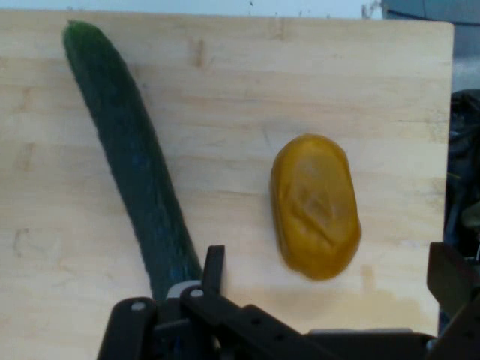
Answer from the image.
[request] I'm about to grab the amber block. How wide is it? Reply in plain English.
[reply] For the amber block, the width is 0.052 m.
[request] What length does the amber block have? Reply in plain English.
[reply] Taking its longest dimension, the amber block measures about 0.091 m.
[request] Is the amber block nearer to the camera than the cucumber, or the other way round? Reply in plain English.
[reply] Looking at the cucumber and the amber block, what sits nearer the lens is the amber block.
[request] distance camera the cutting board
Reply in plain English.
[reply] The cutting board lies at roughly 0.360 m from the camera.
